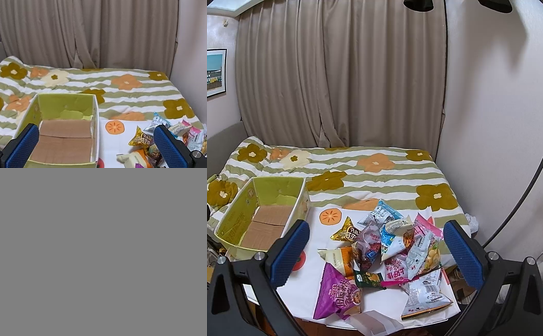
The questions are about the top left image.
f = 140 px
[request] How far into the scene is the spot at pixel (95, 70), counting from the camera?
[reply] around 148.2 cm
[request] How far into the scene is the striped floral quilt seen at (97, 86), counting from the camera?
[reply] around 125.5 cm
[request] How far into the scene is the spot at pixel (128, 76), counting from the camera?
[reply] around 140.4 cm
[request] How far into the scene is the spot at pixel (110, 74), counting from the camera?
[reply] around 141.4 cm
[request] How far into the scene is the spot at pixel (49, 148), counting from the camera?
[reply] around 43.4 cm
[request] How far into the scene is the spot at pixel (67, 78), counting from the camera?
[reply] around 132.1 cm
